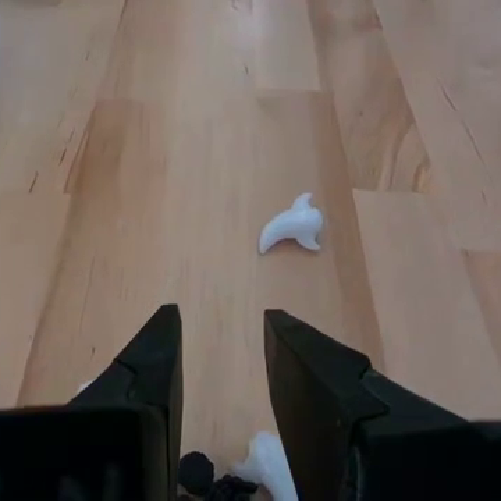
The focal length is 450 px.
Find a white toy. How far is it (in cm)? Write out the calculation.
Location: (295, 223)
Edge pixels: (267, 224), (323, 221)
Size in pixels = √((323 - 267)² + (224 - 221)²) = 56 px
True size ≈ 2.5 cm
Distance from the camera = focal length · true size / size in pixels = 450 · 2.5 / 56 = 20.1 cm
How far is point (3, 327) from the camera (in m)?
0.180
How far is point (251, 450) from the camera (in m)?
0.153
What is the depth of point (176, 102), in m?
0.262
